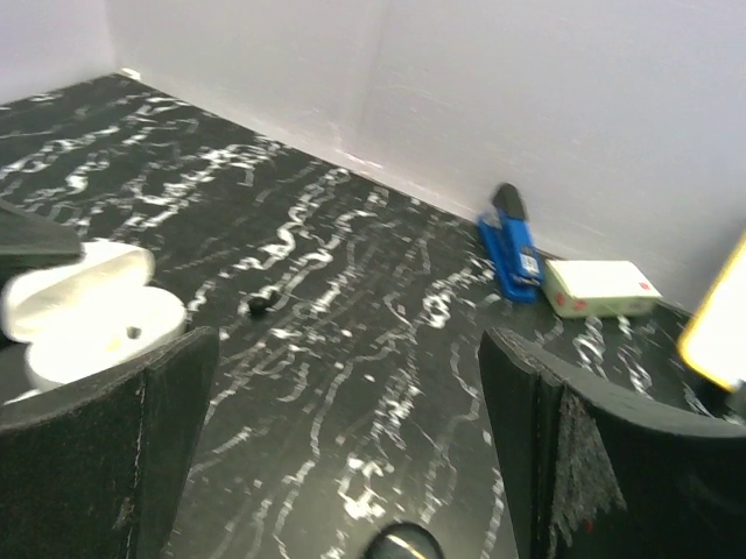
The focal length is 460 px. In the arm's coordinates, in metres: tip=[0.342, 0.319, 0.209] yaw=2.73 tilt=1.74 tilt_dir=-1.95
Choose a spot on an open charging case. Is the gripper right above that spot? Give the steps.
Open charging case: at (88, 305)
Going straight down, the gripper lands at: (298, 549)
Gap right in the picture ≈ -0.083 m
Gap up in the picture ≈ 0.006 m
Picture right, in the arm's axes = (cos(yaw), sin(yaw)) = (cos(2.73), sin(2.73)) = (-0.916, 0.400)
Picture up, in the arm's axes = (-sin(yaw), cos(yaw)) = (-0.400, -0.916)
Move = gap right × picture right + gap up × picture up = -0.083 × (-0.916, 0.400) + 0.006 × (-0.400, -0.916) = (0.074, -0.039) m
Target = tip + move = (0.342, 0.319) + (0.074, -0.039) = (0.416, 0.280) m
Distance to move = √(0.074² + (-0.039)²) = 0.084 m
Lined up (within 0.02 m)? 0.084 ≥ 0.02, so no
